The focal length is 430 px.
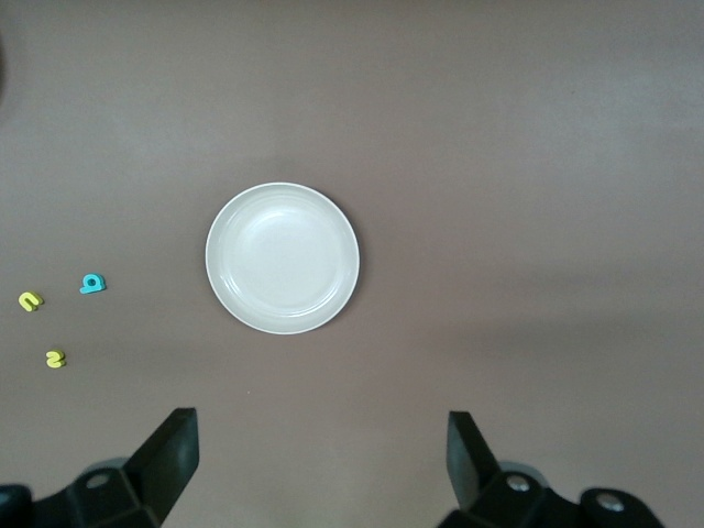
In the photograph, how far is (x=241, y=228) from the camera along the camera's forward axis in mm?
556

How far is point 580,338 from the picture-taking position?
57.5 cm

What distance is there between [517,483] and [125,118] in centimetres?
60.6

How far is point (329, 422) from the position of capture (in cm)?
61.1

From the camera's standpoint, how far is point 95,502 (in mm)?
98

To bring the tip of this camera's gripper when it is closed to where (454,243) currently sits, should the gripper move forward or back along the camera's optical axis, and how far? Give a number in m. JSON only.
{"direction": "forward", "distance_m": 0.396}

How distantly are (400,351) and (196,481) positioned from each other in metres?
0.37

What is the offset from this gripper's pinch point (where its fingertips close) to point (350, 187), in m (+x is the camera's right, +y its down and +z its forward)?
(0.005, -0.161, 0.388)

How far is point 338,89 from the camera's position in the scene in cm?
53.1

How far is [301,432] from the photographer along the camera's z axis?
616 mm

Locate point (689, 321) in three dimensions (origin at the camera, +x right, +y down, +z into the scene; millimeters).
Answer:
(449, 75, 566)

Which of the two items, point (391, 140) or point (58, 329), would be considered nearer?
point (391, 140)

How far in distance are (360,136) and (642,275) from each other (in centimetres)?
41.4

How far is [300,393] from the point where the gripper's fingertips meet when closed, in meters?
0.46

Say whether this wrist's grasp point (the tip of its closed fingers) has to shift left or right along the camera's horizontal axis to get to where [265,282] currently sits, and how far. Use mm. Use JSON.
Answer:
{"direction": "left", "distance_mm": 109}

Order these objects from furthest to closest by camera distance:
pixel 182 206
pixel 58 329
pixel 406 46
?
pixel 58 329 > pixel 182 206 > pixel 406 46

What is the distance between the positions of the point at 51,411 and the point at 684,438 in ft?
3.00

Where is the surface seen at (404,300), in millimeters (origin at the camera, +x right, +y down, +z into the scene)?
(67, 47, 575)

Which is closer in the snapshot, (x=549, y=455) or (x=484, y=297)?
(x=484, y=297)

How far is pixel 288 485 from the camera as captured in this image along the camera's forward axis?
63.3 cm

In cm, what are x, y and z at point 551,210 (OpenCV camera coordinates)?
(25.4, -7.1, 54.8)

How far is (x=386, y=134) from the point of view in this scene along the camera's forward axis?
0.54 metres

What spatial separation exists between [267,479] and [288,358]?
0.645ft

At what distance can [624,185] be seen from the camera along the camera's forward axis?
21.25 inches

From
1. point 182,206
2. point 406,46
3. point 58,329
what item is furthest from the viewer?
point 58,329

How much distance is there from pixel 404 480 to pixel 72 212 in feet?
1.97
